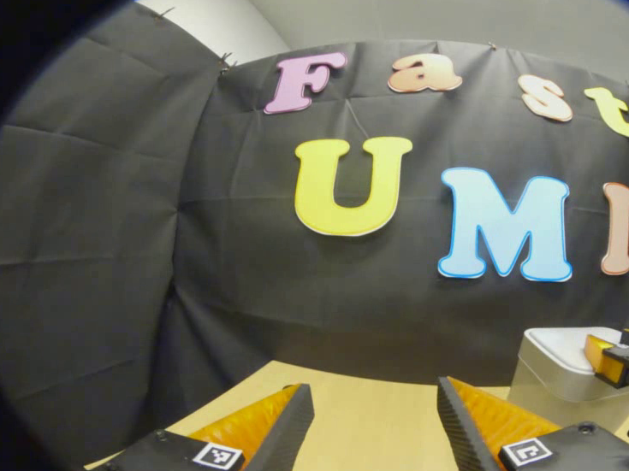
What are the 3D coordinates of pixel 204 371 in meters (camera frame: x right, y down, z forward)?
(-0.463, 0.570, 0.889)

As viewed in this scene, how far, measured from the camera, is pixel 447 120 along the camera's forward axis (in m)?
0.715

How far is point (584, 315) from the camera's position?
0.501m

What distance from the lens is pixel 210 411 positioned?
0.510 meters

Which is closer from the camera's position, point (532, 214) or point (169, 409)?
point (532, 214)

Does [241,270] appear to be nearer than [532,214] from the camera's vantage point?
No

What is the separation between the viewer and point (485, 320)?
0.616 meters

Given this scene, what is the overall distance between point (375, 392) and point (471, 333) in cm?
34.3

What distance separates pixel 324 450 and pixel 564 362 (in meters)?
0.487

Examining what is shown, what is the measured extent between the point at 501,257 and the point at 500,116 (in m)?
0.533

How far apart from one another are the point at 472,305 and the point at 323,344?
458 millimetres

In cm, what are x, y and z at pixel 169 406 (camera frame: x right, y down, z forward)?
(-68.0, 76.8, 83.0)

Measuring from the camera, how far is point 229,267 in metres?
0.877

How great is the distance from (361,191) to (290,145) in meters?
0.313

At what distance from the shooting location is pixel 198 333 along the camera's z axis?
902 millimetres

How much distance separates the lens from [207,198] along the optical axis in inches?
37.39

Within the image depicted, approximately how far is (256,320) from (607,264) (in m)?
1.166

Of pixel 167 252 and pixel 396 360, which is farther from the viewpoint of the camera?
pixel 167 252

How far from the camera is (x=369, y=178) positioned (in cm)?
77.4

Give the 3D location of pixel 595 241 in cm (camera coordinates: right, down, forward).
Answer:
(85.8, -1.7, 51.7)

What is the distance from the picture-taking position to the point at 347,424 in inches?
19.43
